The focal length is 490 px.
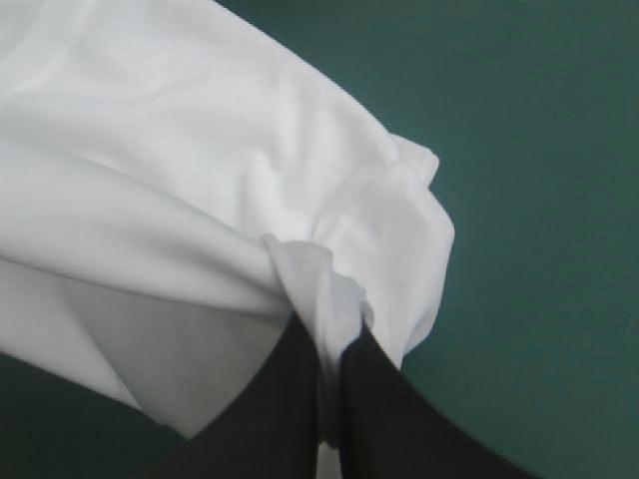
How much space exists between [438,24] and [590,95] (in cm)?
8.2

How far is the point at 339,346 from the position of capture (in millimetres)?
98

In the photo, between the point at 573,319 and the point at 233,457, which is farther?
the point at 573,319

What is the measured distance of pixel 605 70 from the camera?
0.804ft

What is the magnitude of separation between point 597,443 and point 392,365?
17.8 centimetres

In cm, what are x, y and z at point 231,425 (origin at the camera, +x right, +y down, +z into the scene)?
(-1.3, 3.1, 7.2)

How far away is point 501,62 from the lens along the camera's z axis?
246 millimetres

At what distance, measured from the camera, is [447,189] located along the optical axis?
0.772 feet

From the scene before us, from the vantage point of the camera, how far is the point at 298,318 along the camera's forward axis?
0.367ft

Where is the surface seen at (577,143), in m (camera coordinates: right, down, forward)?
(0.124, -0.035, 0.239)

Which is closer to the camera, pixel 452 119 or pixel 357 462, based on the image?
pixel 357 462

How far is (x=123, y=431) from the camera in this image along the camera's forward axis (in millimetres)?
215

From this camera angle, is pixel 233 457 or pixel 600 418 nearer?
pixel 233 457

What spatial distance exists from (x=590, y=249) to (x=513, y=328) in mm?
52

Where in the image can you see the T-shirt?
(201, 200)

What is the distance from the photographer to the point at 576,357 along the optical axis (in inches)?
8.71

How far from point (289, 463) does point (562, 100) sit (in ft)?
0.770

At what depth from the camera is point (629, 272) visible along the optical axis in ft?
0.746
